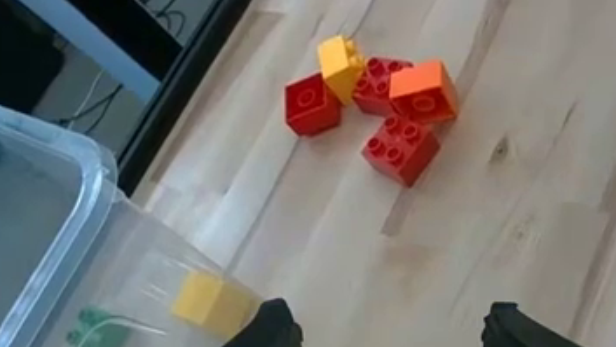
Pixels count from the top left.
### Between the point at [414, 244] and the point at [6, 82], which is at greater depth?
The point at [6, 82]

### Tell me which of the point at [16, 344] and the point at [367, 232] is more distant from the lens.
The point at [367, 232]

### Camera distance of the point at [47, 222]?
0.392 m

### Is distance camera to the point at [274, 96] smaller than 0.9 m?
Yes

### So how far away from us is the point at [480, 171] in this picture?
0.317 m

